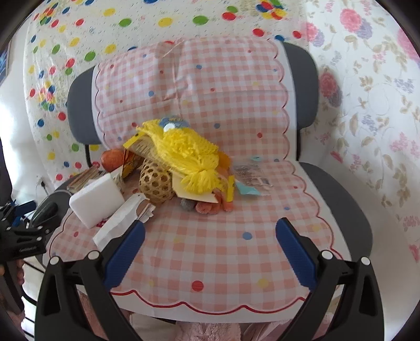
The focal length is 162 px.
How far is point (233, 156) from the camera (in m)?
0.438
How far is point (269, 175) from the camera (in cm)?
36.6
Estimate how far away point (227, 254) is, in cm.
20.7
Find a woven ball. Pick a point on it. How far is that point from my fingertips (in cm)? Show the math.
Where the fingertips would meet: at (210, 221), depth ≈ 12.9 cm
Woven ball: at (155, 185), depth ≈ 26.8 cm
Forward = object depth - fingertip depth = 26.8 - 12.9 = 13.9 cm
Right of the fingertips ≈ -9.5 cm
Down from the fingertips ≈ -2.2 cm
Total distance = sqrt(forward^2 + right^2 + down^2) = sqrt(13.9^2 + (-9.5)^2 + (-2.2)^2) = 17.0 cm
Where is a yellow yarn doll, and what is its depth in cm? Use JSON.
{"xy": [184, 154], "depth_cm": 23.7}
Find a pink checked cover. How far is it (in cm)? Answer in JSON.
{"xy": [210, 249], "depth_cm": 21.5}
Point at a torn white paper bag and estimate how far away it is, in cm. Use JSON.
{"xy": [120, 223], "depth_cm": 23.1}
